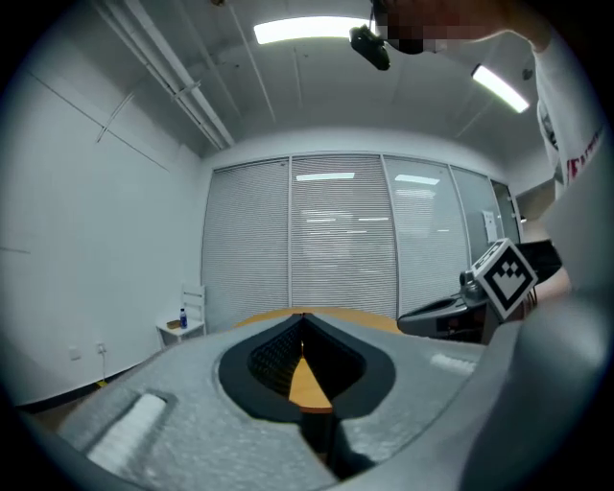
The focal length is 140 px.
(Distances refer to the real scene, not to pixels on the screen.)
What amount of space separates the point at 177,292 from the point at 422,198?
10.299 ft

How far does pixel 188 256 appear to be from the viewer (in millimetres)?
1552

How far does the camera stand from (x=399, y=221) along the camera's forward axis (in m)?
1.384

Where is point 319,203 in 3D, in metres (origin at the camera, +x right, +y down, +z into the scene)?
(0.151, -0.427, 1.495)

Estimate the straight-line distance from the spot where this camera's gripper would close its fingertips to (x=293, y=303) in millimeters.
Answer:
1393

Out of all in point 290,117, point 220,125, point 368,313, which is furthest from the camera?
point 290,117

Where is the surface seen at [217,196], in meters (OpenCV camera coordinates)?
(-1.135, -0.618, 1.647)

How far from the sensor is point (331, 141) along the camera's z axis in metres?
1.575

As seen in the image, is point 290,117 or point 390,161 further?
point 290,117

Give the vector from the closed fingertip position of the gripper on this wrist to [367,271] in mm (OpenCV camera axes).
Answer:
(610, 224, 1249)

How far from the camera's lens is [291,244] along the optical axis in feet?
4.790

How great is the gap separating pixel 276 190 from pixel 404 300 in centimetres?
182.6

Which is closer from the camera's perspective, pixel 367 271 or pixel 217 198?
pixel 367 271

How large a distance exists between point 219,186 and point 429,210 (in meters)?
2.609

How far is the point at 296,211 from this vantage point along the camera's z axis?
1.506 metres

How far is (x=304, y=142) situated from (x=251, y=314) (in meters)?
2.126

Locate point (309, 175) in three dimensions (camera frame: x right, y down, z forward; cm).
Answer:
(4.3, -77.3, 155.1)

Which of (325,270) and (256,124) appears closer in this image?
(325,270)

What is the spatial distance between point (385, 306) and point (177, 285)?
7.791ft

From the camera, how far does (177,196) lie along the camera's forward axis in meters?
1.392

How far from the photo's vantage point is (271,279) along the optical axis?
1.446m

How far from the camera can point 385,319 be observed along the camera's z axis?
0.825 m

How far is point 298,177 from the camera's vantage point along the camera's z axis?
1559mm

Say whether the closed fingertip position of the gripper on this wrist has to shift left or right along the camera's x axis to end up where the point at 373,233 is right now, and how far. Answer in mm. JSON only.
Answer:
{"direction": "right", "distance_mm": 688}

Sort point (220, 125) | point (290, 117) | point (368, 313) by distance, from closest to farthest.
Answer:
point (368, 313) → point (220, 125) → point (290, 117)

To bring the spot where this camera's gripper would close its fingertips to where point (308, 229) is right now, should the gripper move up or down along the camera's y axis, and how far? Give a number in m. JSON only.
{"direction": "up", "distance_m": 0.201}

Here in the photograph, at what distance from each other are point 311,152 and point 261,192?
75.8 centimetres
